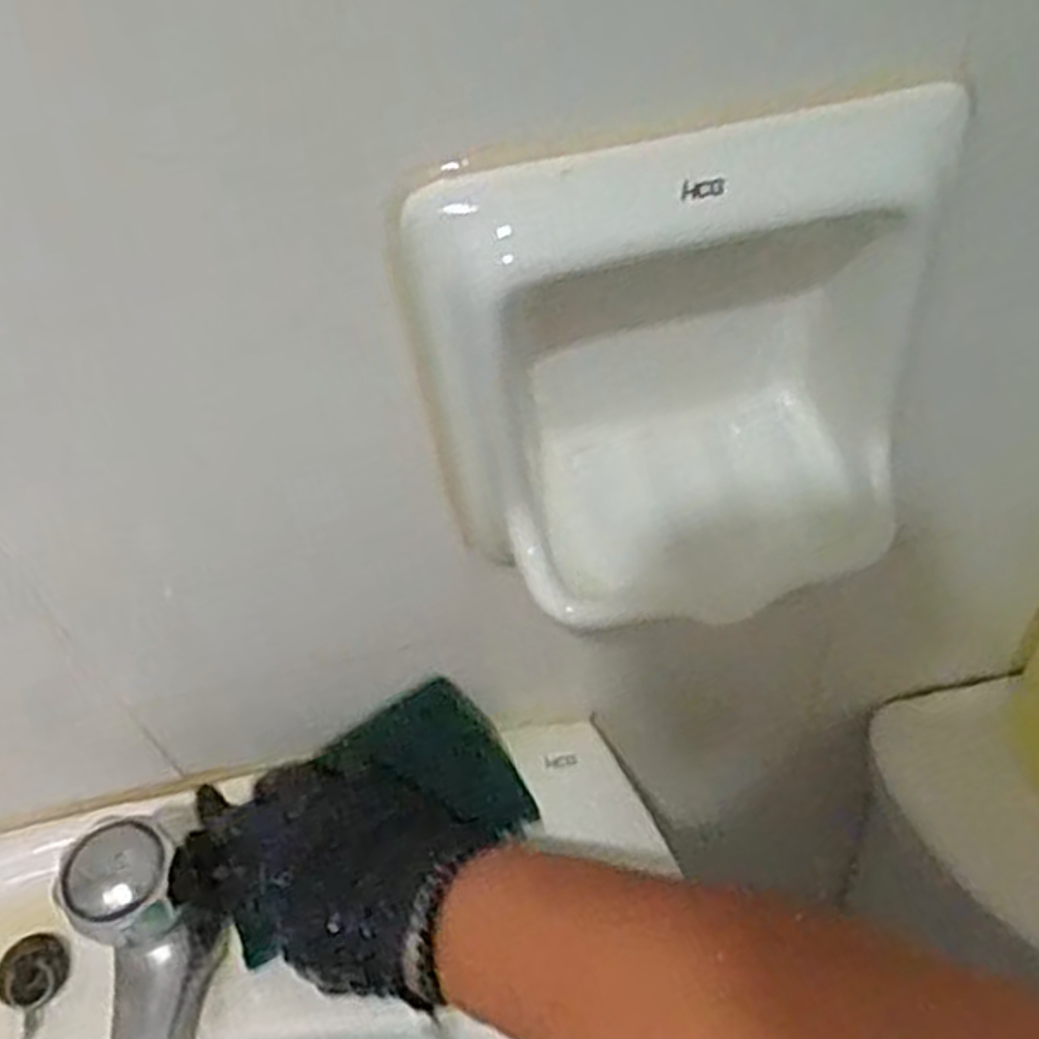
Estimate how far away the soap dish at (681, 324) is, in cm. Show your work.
Endpoints: (392, 252), (930, 252)
True size ≈ 16.1 cm
Size in pixels = 930 - 392 = 538 px
Focal length ≈ 1090 px
Depth = focal length * true size / size in pixels = 1090 * 16.1 / 538 = 32.6 cm
